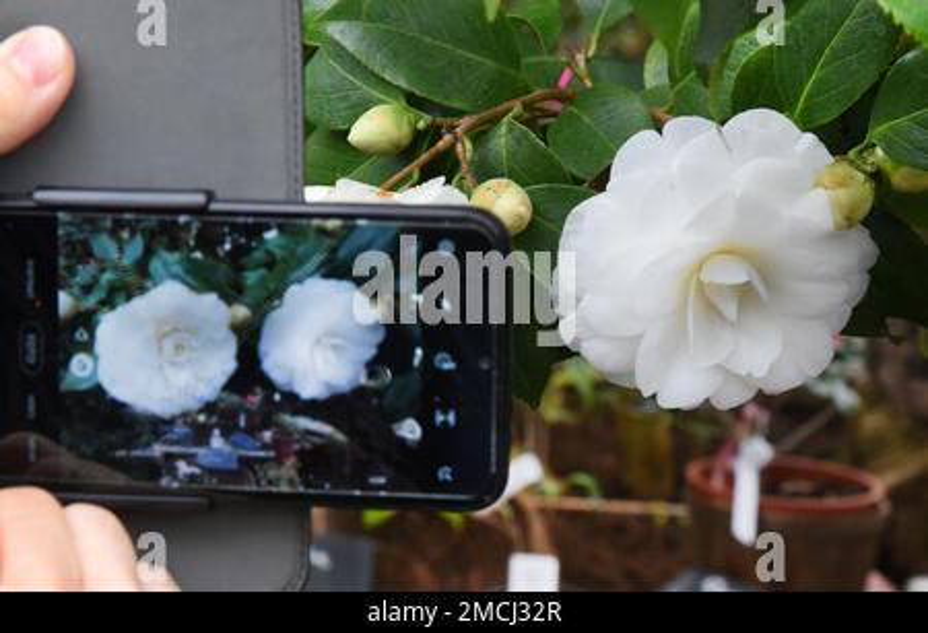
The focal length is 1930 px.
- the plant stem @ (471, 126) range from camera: 69.1 cm
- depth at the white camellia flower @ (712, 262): 64.8 cm
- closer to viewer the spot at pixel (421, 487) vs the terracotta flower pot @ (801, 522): the spot at pixel (421, 487)
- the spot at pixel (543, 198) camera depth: 67.6 cm
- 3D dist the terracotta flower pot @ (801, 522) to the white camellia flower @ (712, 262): 100.7 cm
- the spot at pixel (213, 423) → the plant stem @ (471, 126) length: 14.0 cm
